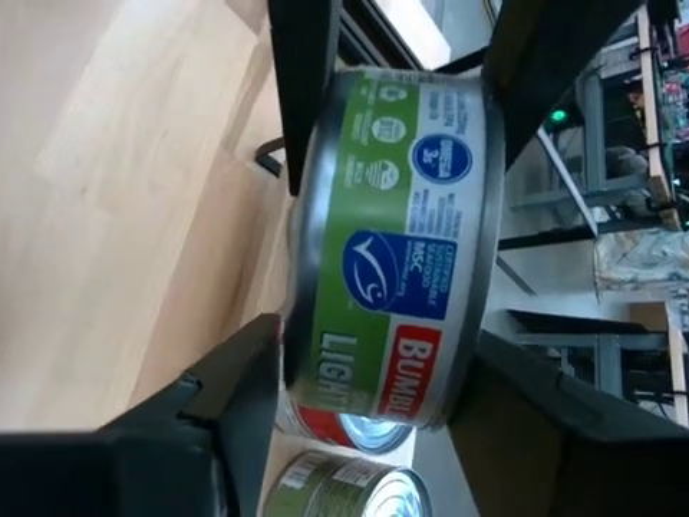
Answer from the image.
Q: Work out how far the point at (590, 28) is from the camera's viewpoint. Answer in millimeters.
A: That's 79 mm.
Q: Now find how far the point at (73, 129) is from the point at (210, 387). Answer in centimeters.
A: They're about 23.4 cm apart.
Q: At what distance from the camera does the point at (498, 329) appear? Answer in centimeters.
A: It's roughly 272.9 cm from the lens.
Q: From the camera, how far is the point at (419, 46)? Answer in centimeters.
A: Estimated at 55.1 cm.
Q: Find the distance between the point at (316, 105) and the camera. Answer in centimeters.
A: Approximately 8.9 cm.
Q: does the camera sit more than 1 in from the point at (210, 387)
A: yes
